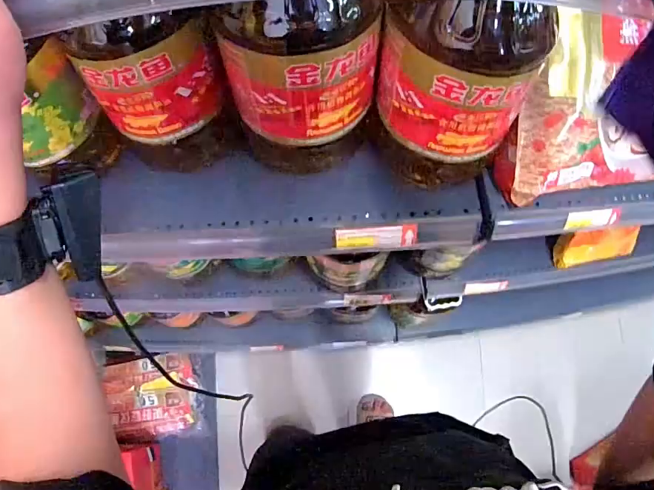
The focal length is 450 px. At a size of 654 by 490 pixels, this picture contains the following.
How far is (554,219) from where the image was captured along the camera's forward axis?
21.29 inches

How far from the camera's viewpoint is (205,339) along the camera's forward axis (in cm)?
131.4

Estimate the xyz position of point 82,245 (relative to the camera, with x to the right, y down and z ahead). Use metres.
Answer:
(-0.146, 0.003, 0.244)

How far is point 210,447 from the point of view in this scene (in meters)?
1.320

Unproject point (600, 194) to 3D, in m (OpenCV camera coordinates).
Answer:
(0.366, -0.059, 0.524)

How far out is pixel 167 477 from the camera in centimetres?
125.7

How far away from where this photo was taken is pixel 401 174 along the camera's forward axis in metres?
0.542

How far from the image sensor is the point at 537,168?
0.481 meters

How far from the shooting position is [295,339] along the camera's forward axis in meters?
1.293

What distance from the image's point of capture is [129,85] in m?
0.358

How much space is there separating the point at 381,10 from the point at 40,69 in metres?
0.335

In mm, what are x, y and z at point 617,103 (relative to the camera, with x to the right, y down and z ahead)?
(161, -73, 203)

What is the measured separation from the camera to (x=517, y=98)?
1.152 ft
